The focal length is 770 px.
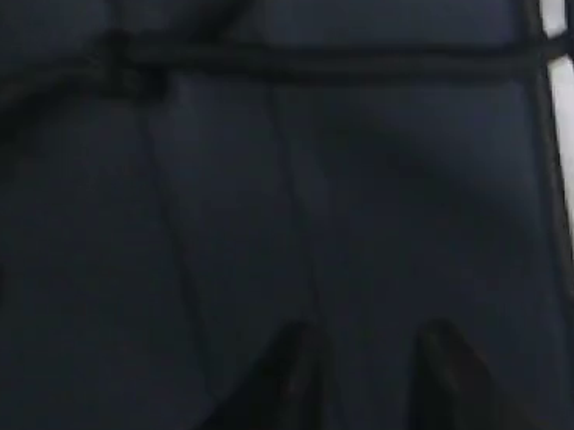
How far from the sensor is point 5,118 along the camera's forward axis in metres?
0.235

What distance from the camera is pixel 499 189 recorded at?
212 mm

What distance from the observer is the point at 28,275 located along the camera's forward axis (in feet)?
0.815

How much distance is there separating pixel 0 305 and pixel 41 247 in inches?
1.00

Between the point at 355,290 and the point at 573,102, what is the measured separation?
0.338 ft

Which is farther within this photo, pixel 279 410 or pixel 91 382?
pixel 91 382

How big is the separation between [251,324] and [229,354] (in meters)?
0.012

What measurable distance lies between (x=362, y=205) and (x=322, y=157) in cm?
1.8

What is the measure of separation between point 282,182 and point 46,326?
0.299 feet

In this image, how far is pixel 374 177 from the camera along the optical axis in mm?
218

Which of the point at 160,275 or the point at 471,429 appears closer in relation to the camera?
the point at 471,429

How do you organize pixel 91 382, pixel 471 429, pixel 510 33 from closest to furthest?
pixel 471 429
pixel 510 33
pixel 91 382

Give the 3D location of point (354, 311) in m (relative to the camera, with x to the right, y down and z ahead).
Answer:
(0.020, 0.029, 0.229)

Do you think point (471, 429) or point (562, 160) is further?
point (562, 160)

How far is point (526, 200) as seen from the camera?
8.34 inches

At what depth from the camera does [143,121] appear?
22.7 cm

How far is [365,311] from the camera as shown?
0.749 ft

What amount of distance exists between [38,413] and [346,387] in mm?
103

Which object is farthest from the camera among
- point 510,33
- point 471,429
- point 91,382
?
point 91,382

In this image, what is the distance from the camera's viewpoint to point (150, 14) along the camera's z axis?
0.711 ft

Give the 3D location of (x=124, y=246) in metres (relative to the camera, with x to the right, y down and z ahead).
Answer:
(-0.049, 0.009, 0.239)

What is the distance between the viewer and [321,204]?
223mm

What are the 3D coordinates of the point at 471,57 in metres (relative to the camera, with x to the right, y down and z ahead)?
(0.050, -0.043, 0.205)
